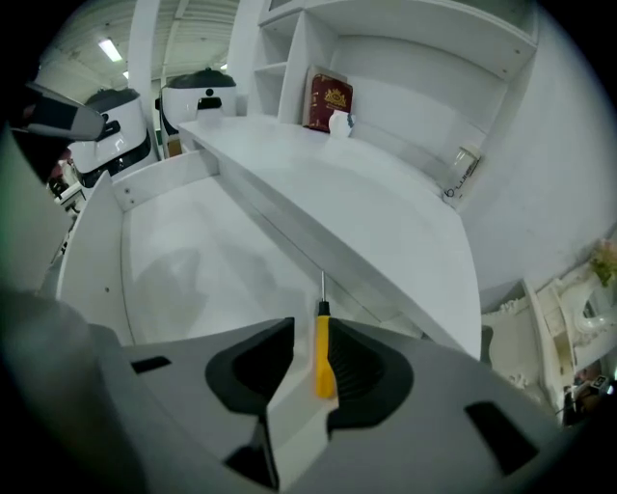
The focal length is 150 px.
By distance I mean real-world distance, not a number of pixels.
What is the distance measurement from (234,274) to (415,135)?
2.422 feet

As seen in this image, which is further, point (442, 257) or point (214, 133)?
point (214, 133)

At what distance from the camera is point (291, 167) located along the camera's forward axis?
0.177m

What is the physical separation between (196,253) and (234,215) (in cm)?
10.8

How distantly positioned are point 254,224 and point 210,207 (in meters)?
0.116

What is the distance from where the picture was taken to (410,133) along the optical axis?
425 mm

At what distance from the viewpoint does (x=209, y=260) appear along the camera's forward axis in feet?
0.677

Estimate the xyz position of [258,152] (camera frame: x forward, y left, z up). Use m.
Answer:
(0.195, 0.078, 0.142)

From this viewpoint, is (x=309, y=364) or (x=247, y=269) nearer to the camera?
(x=309, y=364)

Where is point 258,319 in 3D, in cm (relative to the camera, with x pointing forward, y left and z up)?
(17.2, 6.6, -9.5)

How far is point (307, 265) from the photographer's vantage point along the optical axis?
0.239m

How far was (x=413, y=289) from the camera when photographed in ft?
0.294

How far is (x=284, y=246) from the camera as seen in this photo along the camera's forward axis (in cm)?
25.5

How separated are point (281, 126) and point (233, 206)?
378 mm

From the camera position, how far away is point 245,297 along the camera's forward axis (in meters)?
0.187

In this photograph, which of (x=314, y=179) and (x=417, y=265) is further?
(x=314, y=179)

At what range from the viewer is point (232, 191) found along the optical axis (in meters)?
0.329
